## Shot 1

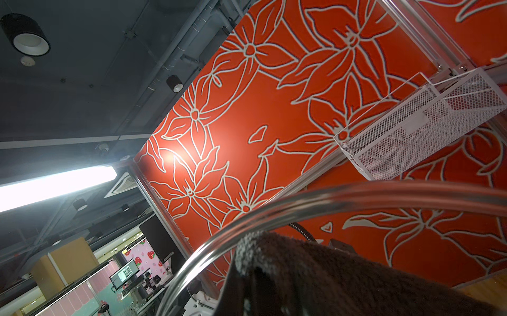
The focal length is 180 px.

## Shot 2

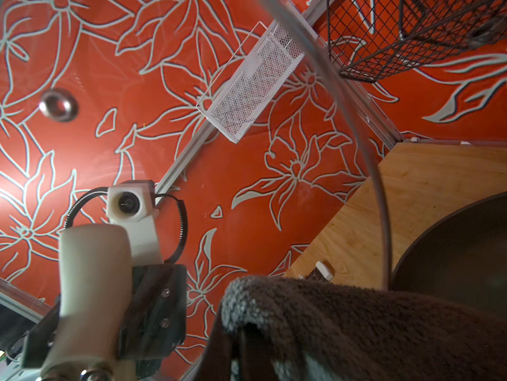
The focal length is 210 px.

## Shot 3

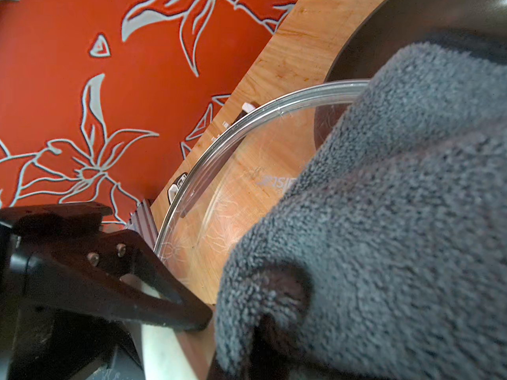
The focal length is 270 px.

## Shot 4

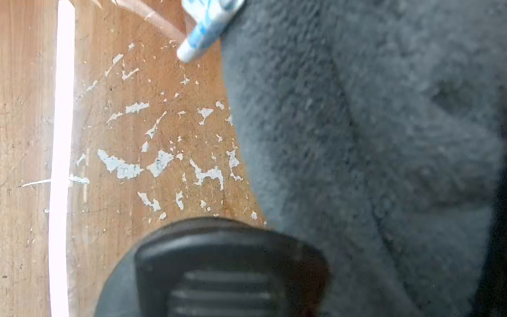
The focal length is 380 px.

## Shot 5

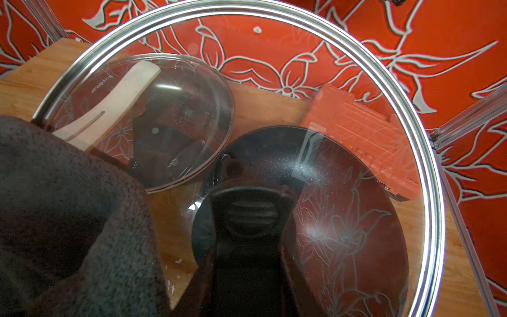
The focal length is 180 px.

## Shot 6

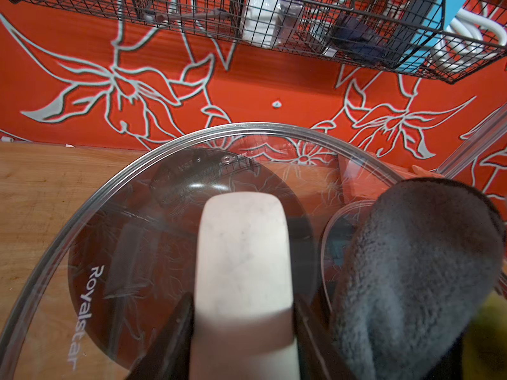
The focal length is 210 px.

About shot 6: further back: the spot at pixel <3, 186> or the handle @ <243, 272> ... the spot at pixel <3, 186>
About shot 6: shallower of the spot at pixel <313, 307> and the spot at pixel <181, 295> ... the spot at pixel <181, 295>
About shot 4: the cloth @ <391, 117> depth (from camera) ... 8 cm
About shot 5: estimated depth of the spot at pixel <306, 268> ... 26 cm
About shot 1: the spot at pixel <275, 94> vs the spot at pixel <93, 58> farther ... the spot at pixel <93, 58>
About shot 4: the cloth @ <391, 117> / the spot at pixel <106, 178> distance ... 27 cm
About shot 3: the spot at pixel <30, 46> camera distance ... 45 cm
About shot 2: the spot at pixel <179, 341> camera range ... 16 cm
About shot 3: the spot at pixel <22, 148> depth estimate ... 52 cm
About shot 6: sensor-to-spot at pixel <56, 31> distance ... 32 cm
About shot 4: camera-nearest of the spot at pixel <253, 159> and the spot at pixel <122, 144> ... the spot at pixel <253, 159>
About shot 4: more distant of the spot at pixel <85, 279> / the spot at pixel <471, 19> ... the spot at pixel <85, 279>
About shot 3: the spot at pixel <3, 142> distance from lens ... 50 cm
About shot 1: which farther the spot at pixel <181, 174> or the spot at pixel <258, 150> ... the spot at pixel <181, 174>
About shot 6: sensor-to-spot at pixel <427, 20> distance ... 25 cm
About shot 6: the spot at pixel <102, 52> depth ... 35 cm
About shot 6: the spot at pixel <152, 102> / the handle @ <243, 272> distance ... 44 cm
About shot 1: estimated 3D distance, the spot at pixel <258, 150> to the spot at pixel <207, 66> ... 33 cm
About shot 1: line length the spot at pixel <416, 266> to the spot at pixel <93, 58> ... 339 cm
